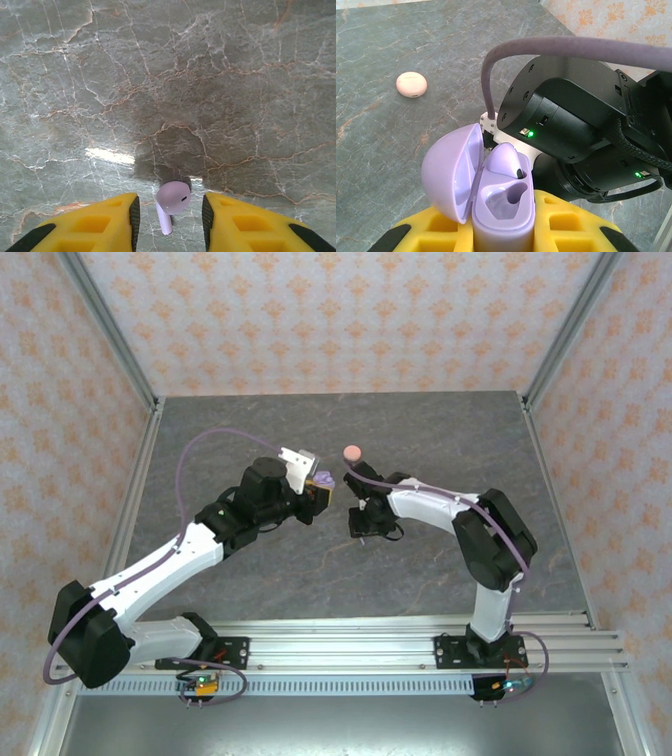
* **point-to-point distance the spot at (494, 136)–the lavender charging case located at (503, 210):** 6.1in
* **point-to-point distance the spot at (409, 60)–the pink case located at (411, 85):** 3.3in
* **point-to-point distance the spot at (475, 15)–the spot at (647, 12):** 17.8in
